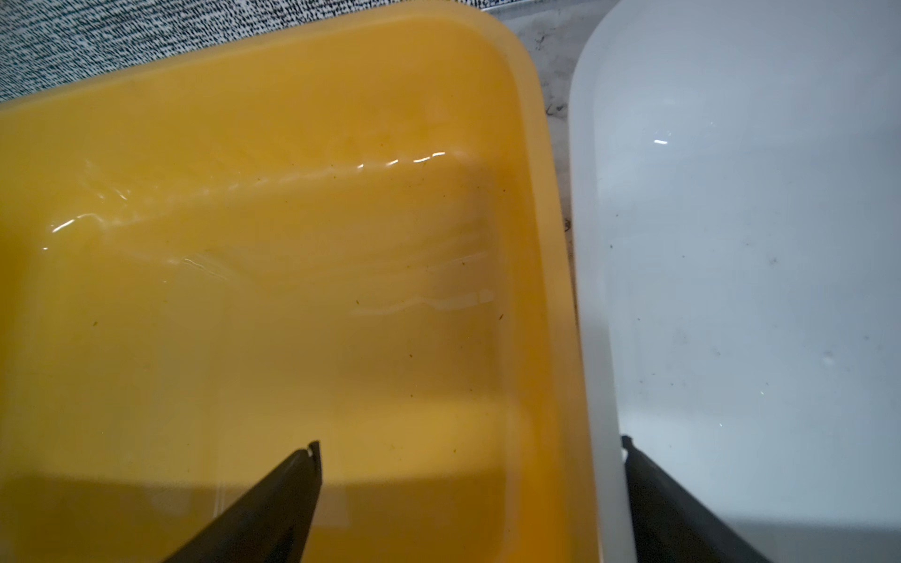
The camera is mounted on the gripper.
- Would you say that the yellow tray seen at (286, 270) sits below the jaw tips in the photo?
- Nope
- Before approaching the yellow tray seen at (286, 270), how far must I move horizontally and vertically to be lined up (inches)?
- Left by 3.9 inches, up by 0.6 inches
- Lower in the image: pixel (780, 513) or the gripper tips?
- Pixel (780, 513)
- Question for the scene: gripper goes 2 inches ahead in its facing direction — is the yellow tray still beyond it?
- Yep
